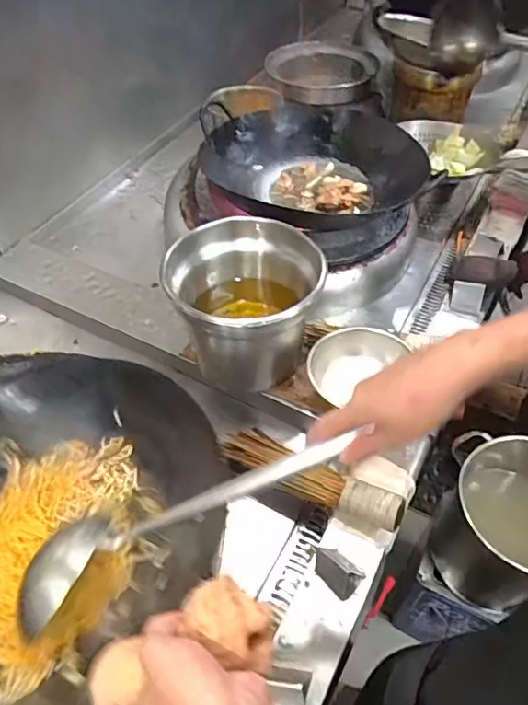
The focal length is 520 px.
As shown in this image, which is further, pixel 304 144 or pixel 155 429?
pixel 304 144

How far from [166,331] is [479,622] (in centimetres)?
84.2

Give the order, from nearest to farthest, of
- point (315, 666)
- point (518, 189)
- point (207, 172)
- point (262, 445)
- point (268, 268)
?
1. point (315, 666)
2. point (262, 445)
3. point (268, 268)
4. point (207, 172)
5. point (518, 189)

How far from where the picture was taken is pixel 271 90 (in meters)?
1.362

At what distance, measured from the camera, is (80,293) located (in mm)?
1018

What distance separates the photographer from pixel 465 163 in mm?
1242

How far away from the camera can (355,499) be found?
0.686 metres

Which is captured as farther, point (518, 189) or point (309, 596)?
point (518, 189)

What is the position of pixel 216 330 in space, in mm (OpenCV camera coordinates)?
(-65, -29, 716)

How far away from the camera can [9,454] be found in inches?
27.68

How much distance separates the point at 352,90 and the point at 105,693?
1385 mm

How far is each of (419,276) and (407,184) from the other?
19.4 centimetres

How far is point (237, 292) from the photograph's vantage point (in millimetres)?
885

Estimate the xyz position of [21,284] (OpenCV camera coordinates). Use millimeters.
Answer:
(-483, -135, 1046)

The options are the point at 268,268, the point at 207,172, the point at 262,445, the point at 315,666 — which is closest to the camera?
the point at 315,666

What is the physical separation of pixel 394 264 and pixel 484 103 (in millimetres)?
802

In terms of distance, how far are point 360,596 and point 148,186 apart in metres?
1.100

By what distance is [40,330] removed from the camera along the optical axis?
3.370 ft

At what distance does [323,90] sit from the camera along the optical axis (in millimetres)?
1340

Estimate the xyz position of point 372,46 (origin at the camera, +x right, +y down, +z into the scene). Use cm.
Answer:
(31.0, -87.7, 150.3)

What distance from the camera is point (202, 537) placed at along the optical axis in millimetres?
494

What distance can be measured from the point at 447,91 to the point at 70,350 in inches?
42.03
